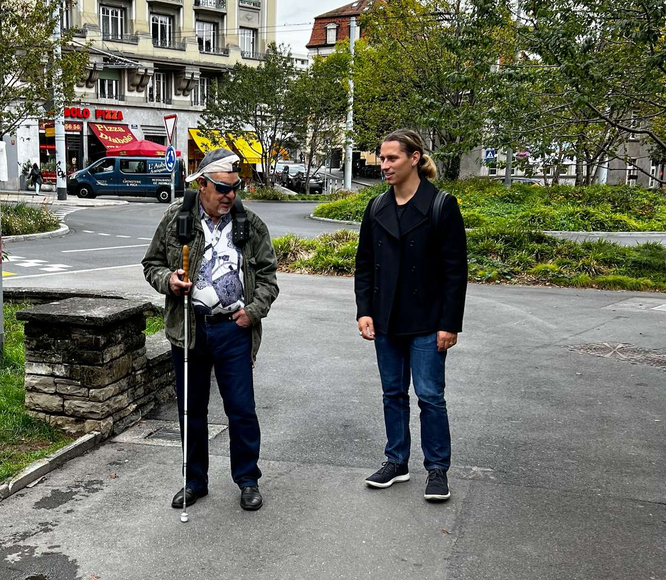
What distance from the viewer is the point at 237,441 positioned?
13.9 feet

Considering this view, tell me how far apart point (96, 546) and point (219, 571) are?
67 centimetres

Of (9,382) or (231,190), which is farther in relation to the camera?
(9,382)

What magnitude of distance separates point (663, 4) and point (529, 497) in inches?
223

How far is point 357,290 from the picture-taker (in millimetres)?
4500

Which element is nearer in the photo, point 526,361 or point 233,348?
point 233,348

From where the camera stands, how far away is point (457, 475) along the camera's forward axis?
15.3 feet

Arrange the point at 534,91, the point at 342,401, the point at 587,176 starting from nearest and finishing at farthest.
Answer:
the point at 342,401 → the point at 534,91 → the point at 587,176

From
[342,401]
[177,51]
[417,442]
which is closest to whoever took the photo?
[417,442]

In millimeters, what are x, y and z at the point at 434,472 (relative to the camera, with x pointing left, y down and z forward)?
(-568, 1015, 4348)

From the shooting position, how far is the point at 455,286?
4.20 m

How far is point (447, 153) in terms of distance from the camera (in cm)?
1113

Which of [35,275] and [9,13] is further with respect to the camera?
[9,13]

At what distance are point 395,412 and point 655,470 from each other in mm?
1701

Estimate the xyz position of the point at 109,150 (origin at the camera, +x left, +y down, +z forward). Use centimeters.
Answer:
(1348, -841, 4706)

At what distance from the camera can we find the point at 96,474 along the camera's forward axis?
185 inches

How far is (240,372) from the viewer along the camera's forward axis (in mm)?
4148

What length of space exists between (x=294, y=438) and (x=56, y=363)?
166cm

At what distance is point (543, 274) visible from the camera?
44.2ft

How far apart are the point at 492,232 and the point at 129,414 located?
10.8 m

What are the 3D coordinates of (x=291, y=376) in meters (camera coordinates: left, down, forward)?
(0.37, 0.77, 7.00)

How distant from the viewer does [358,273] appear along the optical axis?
4520mm

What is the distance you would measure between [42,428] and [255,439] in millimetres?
1783
